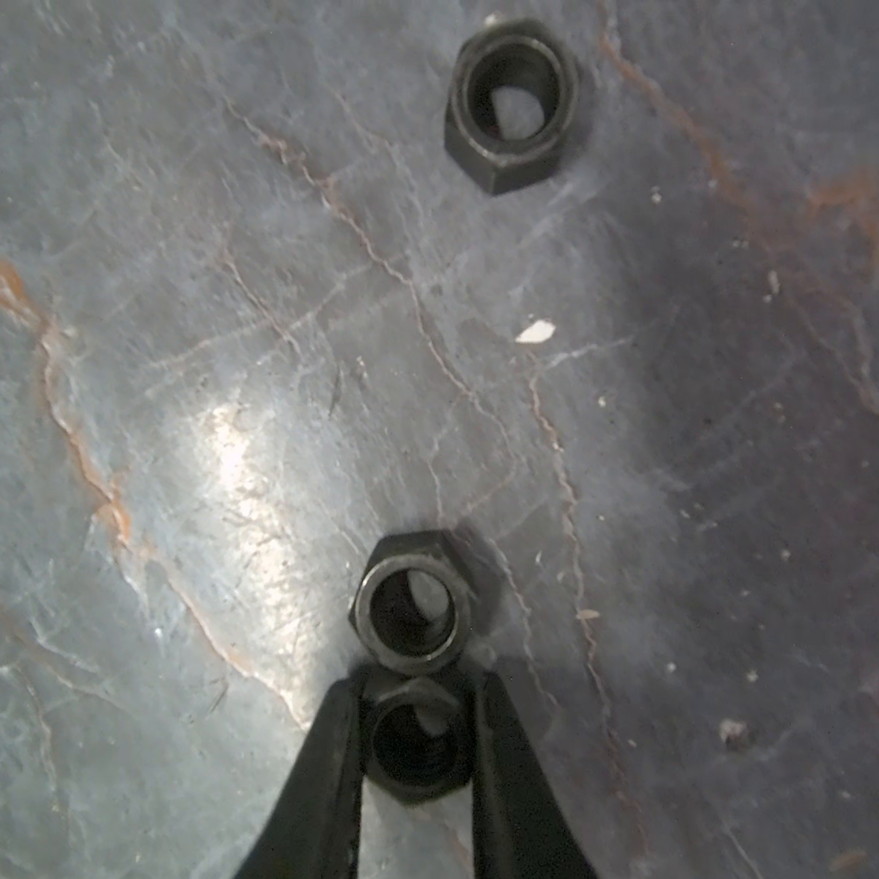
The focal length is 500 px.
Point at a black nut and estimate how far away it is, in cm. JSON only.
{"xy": [515, 54], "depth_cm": 8.2}
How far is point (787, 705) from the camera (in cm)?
9.4
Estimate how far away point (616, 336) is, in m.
0.09
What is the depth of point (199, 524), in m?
0.10
